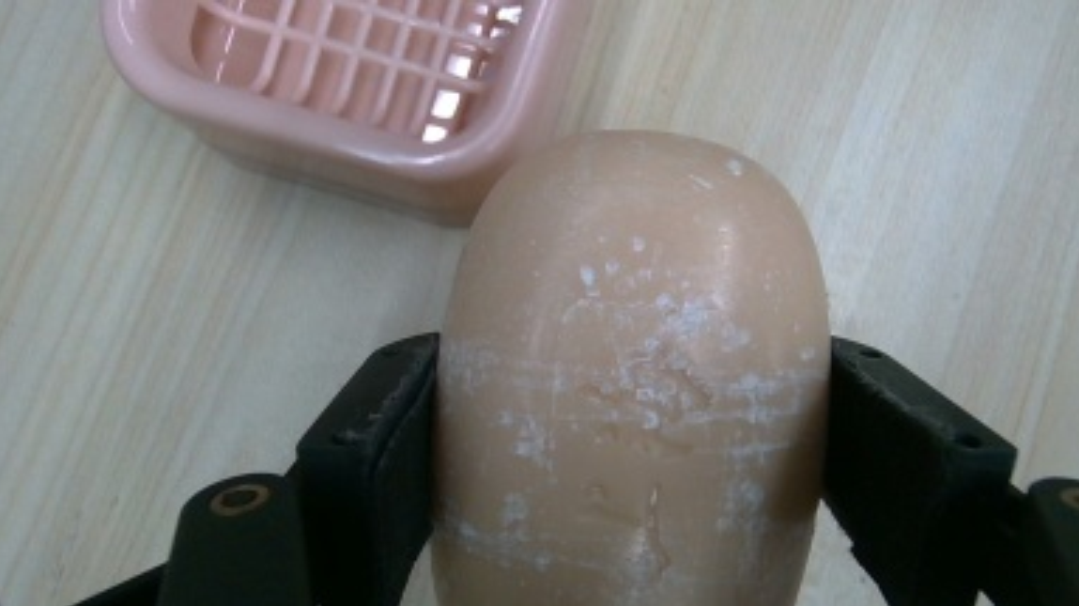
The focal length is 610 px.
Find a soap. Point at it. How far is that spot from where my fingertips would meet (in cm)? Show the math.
Where the fingertips would meet: pixel (621, 379), depth ~ 11.4 cm
Soap: pixel (632, 370), depth ~ 7.2 cm
Forward = object depth - fingertip depth = 7.2 - 11.4 = -4.2 cm
Right of the fingertips ~ -0.2 cm
Down from the fingertips ~ -0.4 cm
Distance = sqrt(forward**2 + right**2 + down**2) = sqrt((-4.2)**2 + (-0.2)**2 + (-0.4)**2) = 4.2 cm
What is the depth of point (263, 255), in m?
0.145
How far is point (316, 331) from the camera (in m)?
0.144
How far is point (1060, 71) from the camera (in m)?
0.148
